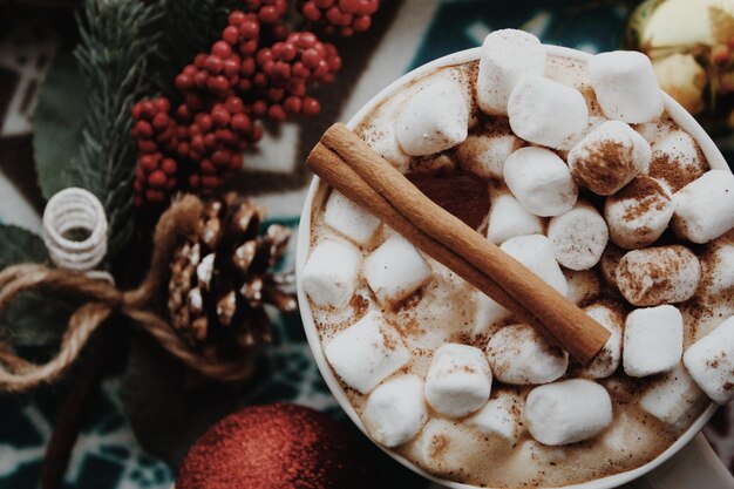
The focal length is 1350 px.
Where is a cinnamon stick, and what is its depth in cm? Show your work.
Location: (453, 242)
Edges: (319, 143), (598, 350)
Apparent size = √((598 - 319)² + (350 - 143)²) = 347 px
Actual size ≈ 7.7 cm
Depth = focal length · actual size / apparent size = 1350 · 7.7 / 347 = 30.0 cm
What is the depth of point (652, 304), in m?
0.294
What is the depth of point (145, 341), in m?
0.350
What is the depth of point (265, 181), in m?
0.366
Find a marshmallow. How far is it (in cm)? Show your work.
Location: (658, 276)
Edges: (617, 280), (700, 270)
Apparent size = √((700 - 617)² + (280 - 270)²) = 84 px
Actual size ≈ 1.8 cm
Depth = focal length · actual size / apparent size = 1350 · 1.8 / 84 = 28.9 cm
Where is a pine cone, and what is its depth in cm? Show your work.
Location: (228, 279)
Edges: (213, 357), (243, 198)
Apparent size = √((243 - 213)² + (357 - 198)²) = 162 px
Actual size ≈ 3.9 cm
Depth = focal length · actual size / apparent size = 1350 · 3.9 / 162 = 32.5 cm
